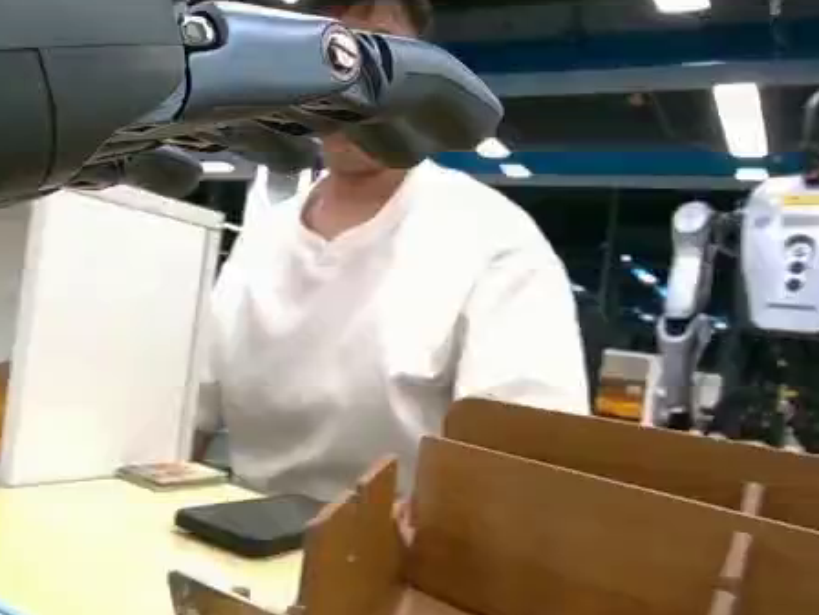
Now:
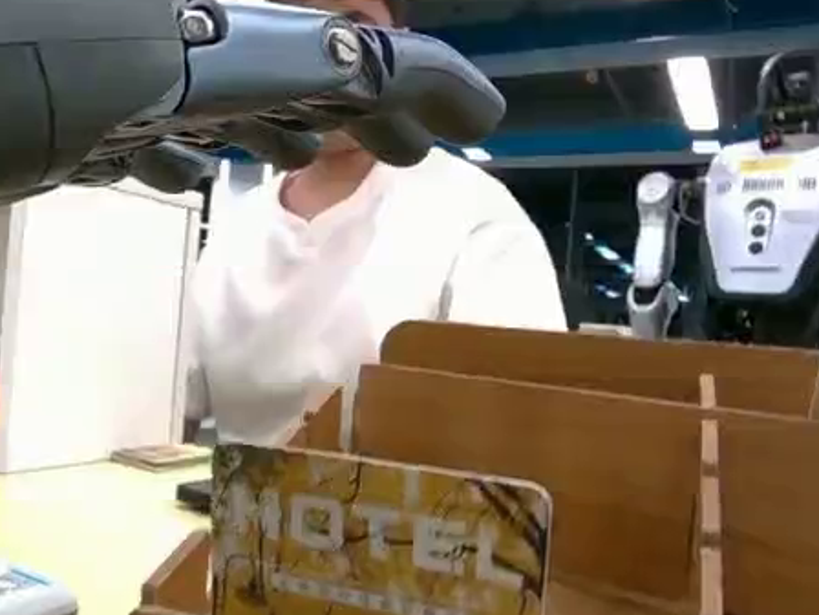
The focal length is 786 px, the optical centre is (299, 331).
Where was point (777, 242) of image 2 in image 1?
[816, 280]
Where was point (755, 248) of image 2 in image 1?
[793, 284]
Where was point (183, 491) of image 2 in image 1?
[182, 517]
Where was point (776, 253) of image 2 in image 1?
[813, 291]
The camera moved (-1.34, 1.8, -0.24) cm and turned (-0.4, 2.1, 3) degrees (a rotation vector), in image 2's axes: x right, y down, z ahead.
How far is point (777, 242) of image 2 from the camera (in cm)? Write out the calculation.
Match in image 1: (816, 280)
Lens distortion: small
With the camera's turn undone = (816, 280) rotated by (0.4, -2.1, -3) degrees = (773, 250)
Shift in y = 250 - 242 = 8 px, too small to triangulate
Estimated depth ≈ 165.5 cm
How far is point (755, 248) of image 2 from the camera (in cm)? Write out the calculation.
Match in image 1: (793, 284)
Lens distortion: small
With the camera's turn undone = (793, 284) rotated by (0.4, -2.1, -3) degrees = (751, 255)
Shift in y = 255 - 248 = 7 px, too small to triangulate
Estimated depth ≈ 168.0 cm
